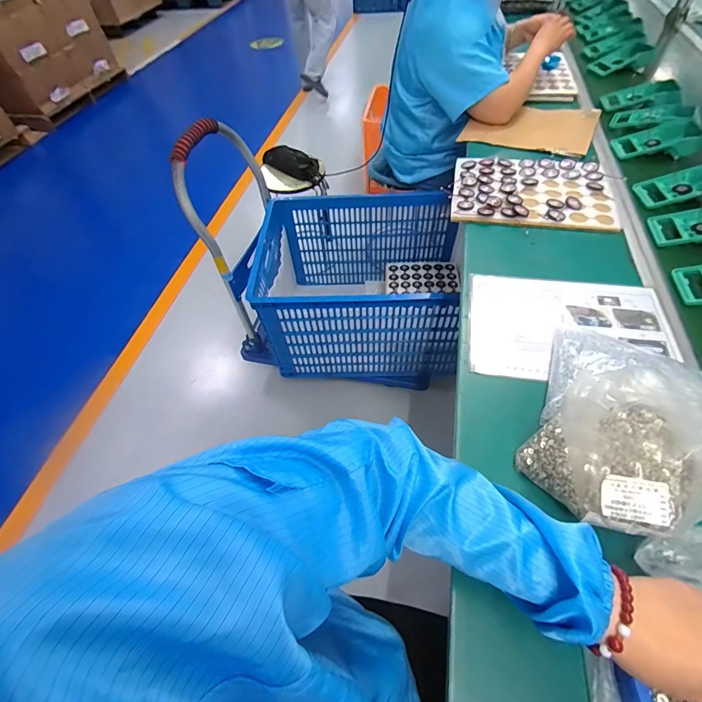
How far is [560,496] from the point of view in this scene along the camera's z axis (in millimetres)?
409

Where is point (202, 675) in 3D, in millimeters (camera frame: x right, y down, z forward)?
(-68, 149, 166)

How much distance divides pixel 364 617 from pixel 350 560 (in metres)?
0.234

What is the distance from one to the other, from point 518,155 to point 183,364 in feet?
4.539

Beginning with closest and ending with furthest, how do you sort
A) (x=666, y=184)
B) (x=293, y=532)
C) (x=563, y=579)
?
(x=293, y=532), (x=563, y=579), (x=666, y=184)

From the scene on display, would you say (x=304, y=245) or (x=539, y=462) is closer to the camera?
(x=539, y=462)

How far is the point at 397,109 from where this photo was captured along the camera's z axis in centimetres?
115.2

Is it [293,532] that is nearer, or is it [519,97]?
[293,532]

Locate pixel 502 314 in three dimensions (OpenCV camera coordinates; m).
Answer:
(0.255, -0.061, 0.606)

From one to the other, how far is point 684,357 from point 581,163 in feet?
1.707

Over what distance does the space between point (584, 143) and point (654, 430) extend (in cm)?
77.6

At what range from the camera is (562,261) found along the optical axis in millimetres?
683

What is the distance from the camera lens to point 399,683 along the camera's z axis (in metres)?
0.375

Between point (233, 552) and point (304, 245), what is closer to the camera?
point (233, 552)

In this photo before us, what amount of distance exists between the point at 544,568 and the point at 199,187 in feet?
6.529

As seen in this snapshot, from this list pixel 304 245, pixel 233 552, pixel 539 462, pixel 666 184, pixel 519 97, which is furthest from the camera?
pixel 304 245

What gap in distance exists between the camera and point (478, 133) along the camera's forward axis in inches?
38.15

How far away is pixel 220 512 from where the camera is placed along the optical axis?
0.677 ft

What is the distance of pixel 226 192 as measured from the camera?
6.770 ft

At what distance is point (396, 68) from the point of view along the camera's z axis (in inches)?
42.29

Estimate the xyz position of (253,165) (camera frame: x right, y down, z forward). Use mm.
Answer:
(-300, -571, 1108)

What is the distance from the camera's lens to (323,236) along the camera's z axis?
1.304 meters

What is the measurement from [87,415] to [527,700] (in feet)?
5.380
